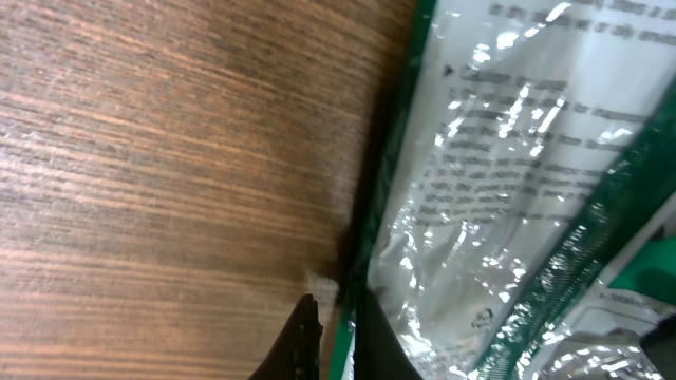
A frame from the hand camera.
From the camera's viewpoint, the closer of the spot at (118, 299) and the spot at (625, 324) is the spot at (118, 299).
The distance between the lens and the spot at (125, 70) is 6 cm.
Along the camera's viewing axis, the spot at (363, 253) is 9 cm out.
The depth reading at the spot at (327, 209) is 9 cm.
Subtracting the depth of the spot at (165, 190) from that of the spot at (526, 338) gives 5 cm.
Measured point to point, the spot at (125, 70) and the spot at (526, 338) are 14 cm apart.
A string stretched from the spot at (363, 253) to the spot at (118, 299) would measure 6 cm.
